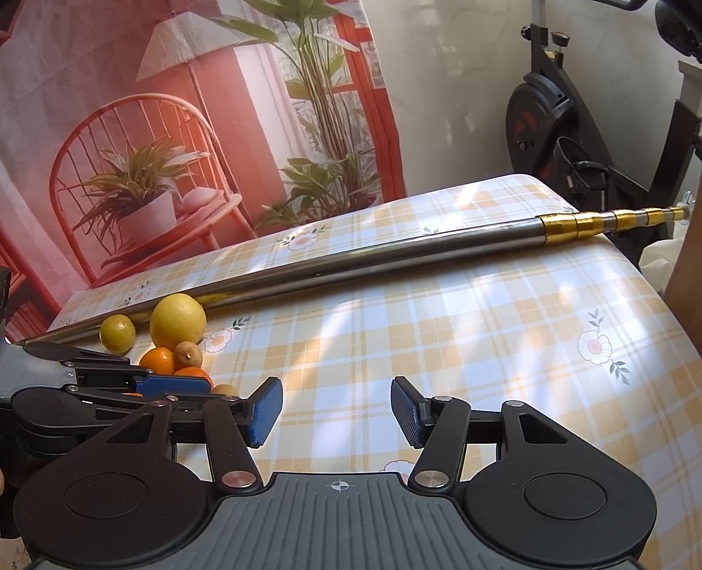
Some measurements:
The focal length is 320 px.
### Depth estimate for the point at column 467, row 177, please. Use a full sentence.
The range from the camera to the point at column 467, row 177 is 49.3 inches.

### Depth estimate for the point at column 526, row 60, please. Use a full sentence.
The range from the camera to the point at column 526, row 60 is 33.4 inches.

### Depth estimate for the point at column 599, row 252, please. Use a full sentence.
The range from the camera to the point at column 599, row 252 is 9.4 inches.

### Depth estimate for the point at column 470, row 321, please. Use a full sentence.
The range from the camera to the point at column 470, row 321 is 9.3 inches.

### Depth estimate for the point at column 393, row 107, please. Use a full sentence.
The range from the camera to the point at column 393, row 107 is 42.1 inches.

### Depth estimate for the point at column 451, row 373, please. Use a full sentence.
The range from the camera to the point at column 451, row 373 is 8.2 inches.

